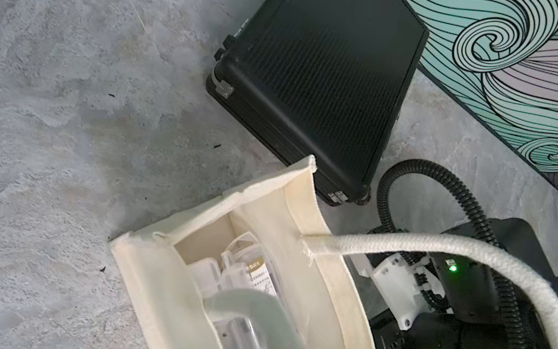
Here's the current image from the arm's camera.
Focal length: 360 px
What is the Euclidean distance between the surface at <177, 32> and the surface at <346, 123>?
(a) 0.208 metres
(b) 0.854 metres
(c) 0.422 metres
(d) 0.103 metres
a
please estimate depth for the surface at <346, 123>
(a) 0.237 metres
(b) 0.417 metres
b
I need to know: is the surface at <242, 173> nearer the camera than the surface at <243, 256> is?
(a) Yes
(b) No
b
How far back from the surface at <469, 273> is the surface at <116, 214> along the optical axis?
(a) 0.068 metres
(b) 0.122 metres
a
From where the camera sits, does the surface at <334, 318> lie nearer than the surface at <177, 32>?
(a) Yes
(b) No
a
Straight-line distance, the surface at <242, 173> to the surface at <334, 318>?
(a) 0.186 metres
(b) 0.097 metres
a
